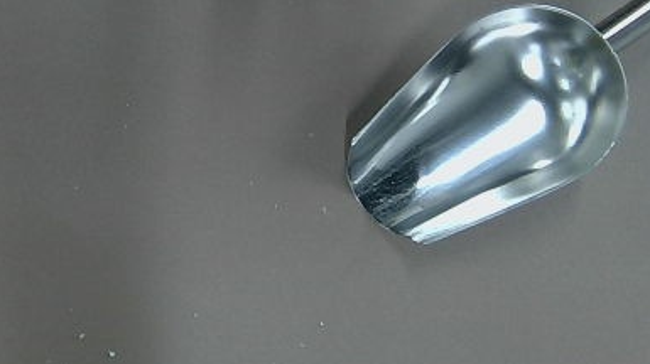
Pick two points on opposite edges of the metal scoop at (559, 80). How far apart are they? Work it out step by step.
Physical span ≈ 9.1 cm
Edges: (526, 5), (597, 164)
Apparent span = √((597 - 526)² + (164 - 5)²) = 174 px
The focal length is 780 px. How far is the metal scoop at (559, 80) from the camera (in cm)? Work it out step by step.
Depth = focal length × physical span / apparent span = 780 × 9.1 / 174 = 40.8 cm
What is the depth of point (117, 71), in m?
0.45
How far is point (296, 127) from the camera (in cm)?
44.4
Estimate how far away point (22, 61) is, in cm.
44.8
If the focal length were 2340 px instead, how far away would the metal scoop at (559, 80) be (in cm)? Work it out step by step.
Depth = focal length × physical span / apparent span = 2340 × 9.1 / 174 = 122.4 cm
